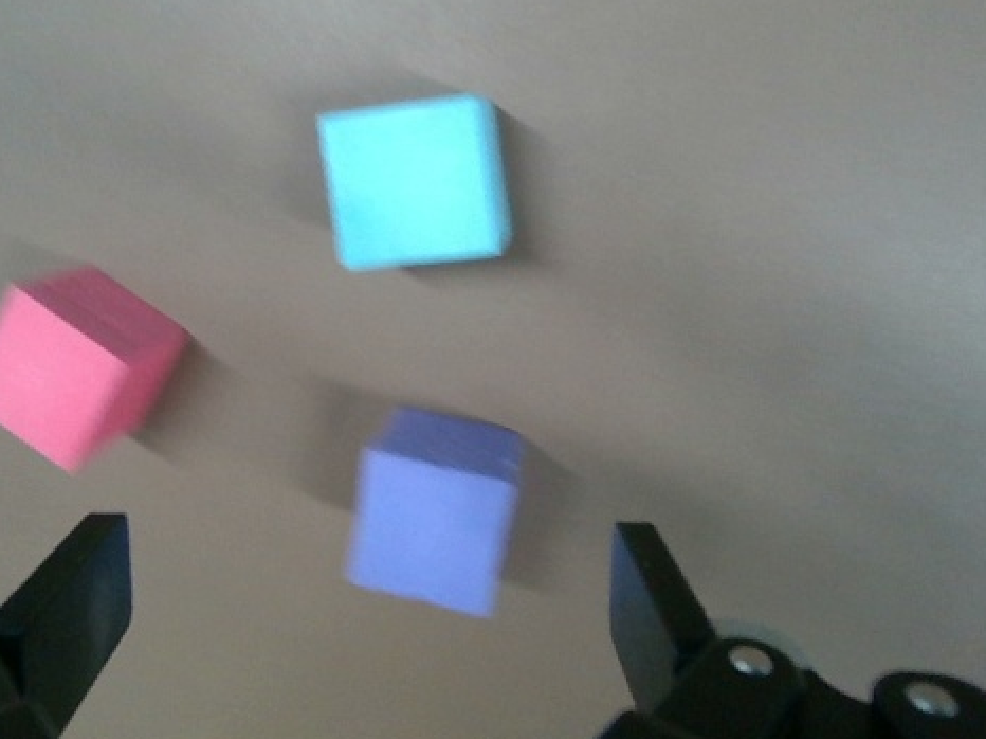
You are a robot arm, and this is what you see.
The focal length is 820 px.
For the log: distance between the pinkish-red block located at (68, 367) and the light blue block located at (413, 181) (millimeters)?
168 mm
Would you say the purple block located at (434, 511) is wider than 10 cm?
no
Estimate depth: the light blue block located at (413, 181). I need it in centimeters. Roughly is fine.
31 cm
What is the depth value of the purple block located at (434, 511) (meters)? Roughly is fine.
0.33 m
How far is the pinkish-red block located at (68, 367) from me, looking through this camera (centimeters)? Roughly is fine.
34 cm
